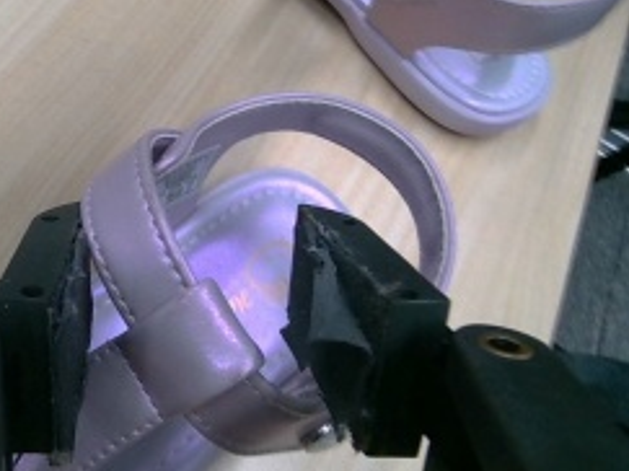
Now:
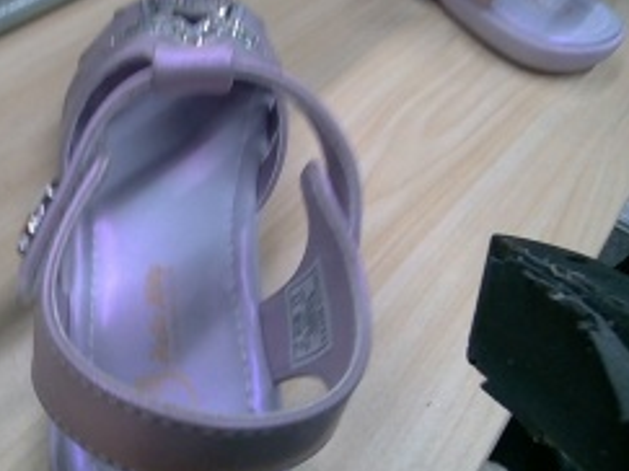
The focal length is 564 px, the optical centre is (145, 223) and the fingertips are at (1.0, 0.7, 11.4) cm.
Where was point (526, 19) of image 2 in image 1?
[452, 75]
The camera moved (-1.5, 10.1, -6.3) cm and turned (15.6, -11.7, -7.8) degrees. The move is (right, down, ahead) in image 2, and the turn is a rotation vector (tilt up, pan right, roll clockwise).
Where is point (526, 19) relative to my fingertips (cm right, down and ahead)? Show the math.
Match in image 1: (452, 75)
Lens distortion: small
With the camera's turn undone = (452, 75) rotated by (-15.6, 11.7, 7.8) degrees = (621, 278)
Shift in y = 278 - 19 = 259 px
Pixels from centre = 278 - 223 = 55 px
Depth = (focal length * move down - pixels from centre * move ahead) / shift = (564 * 10.1 - 55 * (-6.3)) / 259 = (5696.4 - (-346.5)) / 259 = 6042.9 / 259 = 23.3 cm
Right of the camera ~ 15.9 cm
Down from the camera ~ -8.6 cm
Offset = (right, down, depth) - fingertips = (15.9, -8.6, 23.3) - (1.0, 0.7, 11.4) = (14.9, -9.3, 11.9) cm
Between the fingers? no
